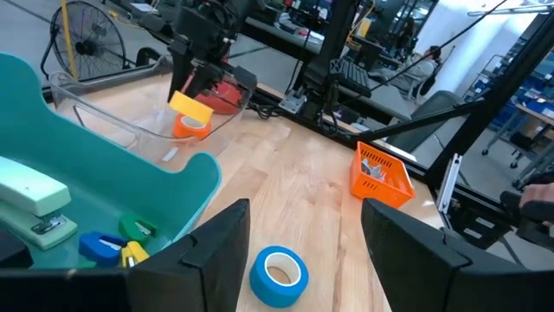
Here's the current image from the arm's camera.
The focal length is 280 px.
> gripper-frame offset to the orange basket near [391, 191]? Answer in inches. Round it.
right: 8 inches; down: 7 inches; forward: 14 inches
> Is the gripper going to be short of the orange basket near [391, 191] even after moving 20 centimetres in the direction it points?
yes
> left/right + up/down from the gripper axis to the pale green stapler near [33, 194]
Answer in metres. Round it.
left: 0.21 metres; down: 0.05 metres
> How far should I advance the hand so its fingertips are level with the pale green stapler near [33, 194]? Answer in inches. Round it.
around 4 inches
